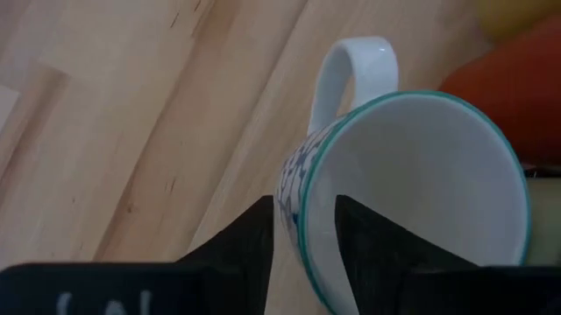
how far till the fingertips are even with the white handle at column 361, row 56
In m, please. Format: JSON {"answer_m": 0.015}
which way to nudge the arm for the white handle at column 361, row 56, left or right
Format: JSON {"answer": "right"}
